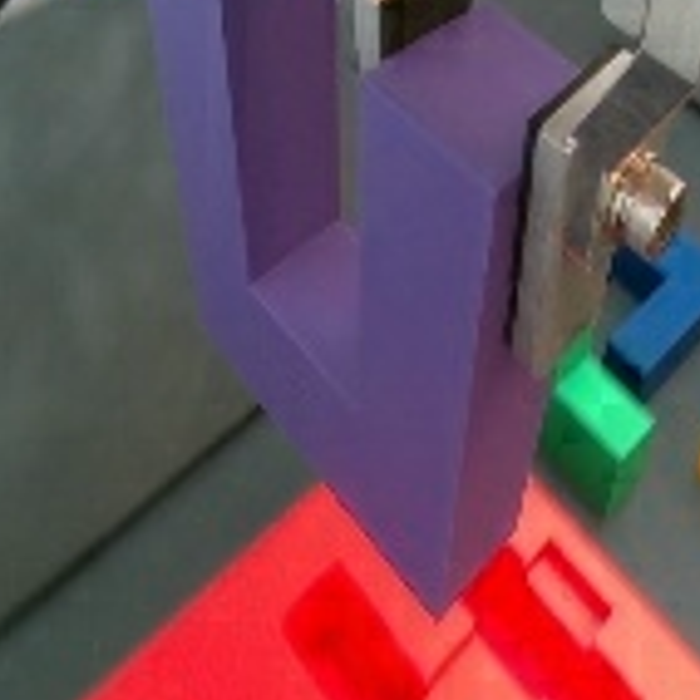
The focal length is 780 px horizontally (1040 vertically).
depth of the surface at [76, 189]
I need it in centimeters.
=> 44.1
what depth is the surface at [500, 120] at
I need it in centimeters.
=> 12.4
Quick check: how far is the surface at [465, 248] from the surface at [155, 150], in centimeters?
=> 36.5
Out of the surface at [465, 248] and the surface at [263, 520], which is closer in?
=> surface at [465, 248]
